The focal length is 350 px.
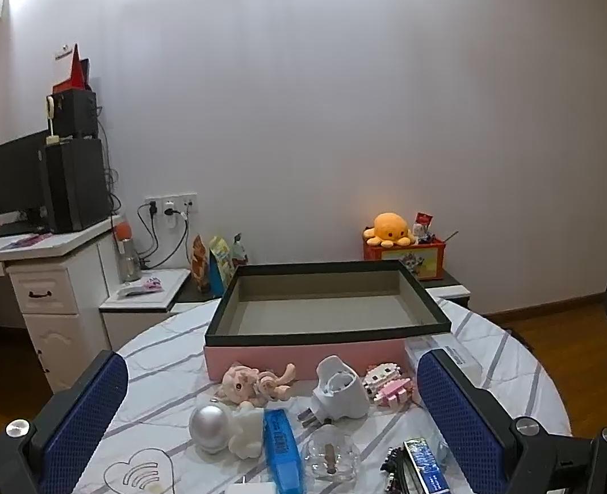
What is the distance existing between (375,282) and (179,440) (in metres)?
0.409

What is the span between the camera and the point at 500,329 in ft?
1.444

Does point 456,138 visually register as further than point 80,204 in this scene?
Yes

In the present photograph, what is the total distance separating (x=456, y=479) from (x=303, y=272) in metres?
0.417

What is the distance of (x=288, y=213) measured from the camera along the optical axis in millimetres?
1534

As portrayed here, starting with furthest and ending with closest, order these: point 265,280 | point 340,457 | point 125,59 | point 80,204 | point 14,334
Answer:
1. point 14,334
2. point 125,59
3. point 80,204
4. point 265,280
5. point 340,457

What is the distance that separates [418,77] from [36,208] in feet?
6.101

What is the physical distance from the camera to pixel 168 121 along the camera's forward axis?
54.63 inches

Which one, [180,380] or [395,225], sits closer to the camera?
[180,380]

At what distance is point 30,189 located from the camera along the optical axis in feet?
4.068

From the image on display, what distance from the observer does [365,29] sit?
1.334m

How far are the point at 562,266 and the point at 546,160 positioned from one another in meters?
0.659

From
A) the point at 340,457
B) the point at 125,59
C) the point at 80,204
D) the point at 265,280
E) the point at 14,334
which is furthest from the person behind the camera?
the point at 14,334

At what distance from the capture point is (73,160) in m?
1.111

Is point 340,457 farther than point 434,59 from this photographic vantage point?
No

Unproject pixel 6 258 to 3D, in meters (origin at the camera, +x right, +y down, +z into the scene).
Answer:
(-1.086, 0.041, 0.947)

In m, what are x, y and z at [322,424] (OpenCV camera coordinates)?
(0.021, 0.168, 0.304)

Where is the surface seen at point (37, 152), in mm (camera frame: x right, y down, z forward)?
(-1190, -438, 1205)

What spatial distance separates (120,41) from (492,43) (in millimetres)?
1811

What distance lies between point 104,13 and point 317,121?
1.181m

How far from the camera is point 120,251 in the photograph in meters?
1.381

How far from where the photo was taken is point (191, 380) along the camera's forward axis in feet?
1.213

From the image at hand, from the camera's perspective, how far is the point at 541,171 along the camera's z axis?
155.5cm
